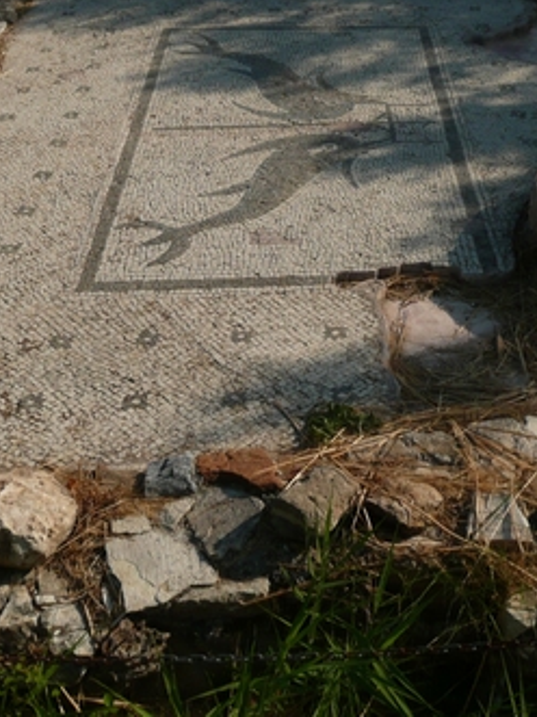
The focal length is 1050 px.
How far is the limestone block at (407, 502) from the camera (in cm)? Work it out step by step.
Opposite edges: (364, 501), (442, 501)
Real span ≈ 15.7 cm
Apparent span = 442 − 364 = 78 px
Distance from the camera = focal length × real span / apparent span = 1050 × 15.7 / 78 = 211.3 cm
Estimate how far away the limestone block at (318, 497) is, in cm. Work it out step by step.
Opposite edges: (277, 532), (351, 476)
Real span ≈ 18.8 cm
Apparent span = √((351 − 277)² + (532 − 476)²) = 93 px
Distance from the camera = focal length × real span / apparent span = 1050 × 18.8 / 93 = 212.3 cm
